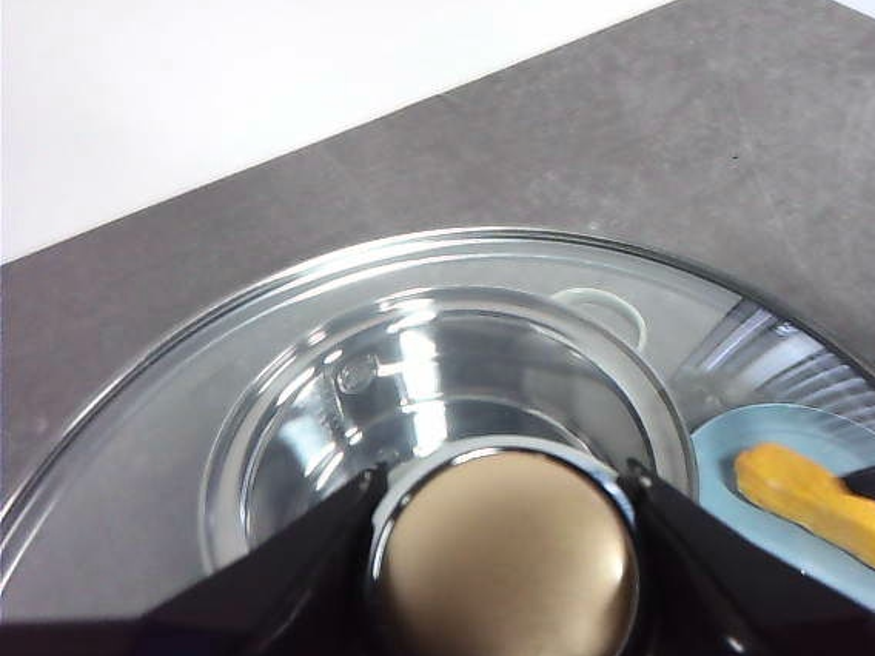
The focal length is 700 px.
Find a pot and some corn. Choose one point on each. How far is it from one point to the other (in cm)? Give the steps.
Pot: at (447, 387), depth ≈ 19.2 cm
Corn: at (838, 510), depth ≈ 43.9 cm
Gap in the image plane ≈ 24.2 cm
Depth gap = 43.9 − 19.2 = 24.7 cm
Distance = √(gap in the image plane² + depth gap²) = √(24.2² + 24.7²) = 34.6 cm
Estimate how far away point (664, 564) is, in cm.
10.2
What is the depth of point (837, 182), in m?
0.680
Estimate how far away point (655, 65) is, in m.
0.826
